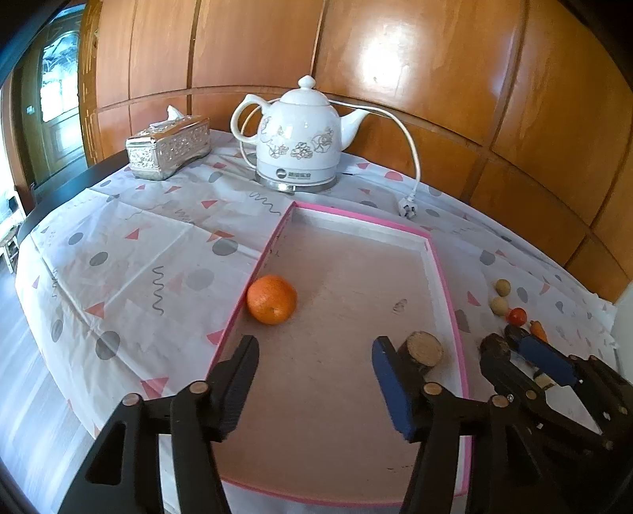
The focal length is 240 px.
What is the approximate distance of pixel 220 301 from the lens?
21.6 cm

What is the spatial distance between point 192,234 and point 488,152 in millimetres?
554

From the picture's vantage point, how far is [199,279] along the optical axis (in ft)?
0.756

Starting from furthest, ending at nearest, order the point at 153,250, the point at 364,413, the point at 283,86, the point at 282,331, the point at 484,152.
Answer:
the point at 283,86, the point at 484,152, the point at 153,250, the point at 282,331, the point at 364,413

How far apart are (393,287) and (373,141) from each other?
1.147 ft

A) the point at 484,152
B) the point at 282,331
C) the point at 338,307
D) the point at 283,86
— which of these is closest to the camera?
the point at 282,331

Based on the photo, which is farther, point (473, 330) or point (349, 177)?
point (349, 177)

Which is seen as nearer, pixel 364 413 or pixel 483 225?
pixel 364 413

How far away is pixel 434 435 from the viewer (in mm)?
52

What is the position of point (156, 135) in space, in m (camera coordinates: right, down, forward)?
(-0.297, -0.264, 0.330)

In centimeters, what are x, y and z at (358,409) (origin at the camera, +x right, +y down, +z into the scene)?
(3.3, 10.1, 16.0)

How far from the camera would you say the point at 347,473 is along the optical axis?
0.405ft

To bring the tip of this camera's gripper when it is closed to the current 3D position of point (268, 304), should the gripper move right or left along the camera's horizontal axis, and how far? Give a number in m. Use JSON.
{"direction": "left", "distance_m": 0.034}

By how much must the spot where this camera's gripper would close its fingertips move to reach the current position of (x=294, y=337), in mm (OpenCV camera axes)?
(-16, 18, 66)

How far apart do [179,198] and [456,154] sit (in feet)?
1.735

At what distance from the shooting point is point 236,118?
13.56 inches

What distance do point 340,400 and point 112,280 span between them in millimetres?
270

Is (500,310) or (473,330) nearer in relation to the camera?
(473,330)

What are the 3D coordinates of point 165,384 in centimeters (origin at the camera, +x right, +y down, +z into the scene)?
(-11.5, 8.5, 14.8)

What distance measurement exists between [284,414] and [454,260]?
303mm

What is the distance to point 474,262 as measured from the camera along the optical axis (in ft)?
1.048

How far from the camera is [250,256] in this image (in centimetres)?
26.3

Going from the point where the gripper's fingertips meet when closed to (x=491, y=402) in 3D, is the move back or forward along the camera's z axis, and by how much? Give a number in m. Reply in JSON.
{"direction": "back", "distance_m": 0.071}

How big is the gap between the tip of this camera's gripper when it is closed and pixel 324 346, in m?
0.070

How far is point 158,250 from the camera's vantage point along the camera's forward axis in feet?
0.822

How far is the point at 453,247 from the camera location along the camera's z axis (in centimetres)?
32.8

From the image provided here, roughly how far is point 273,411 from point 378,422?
0.256 ft
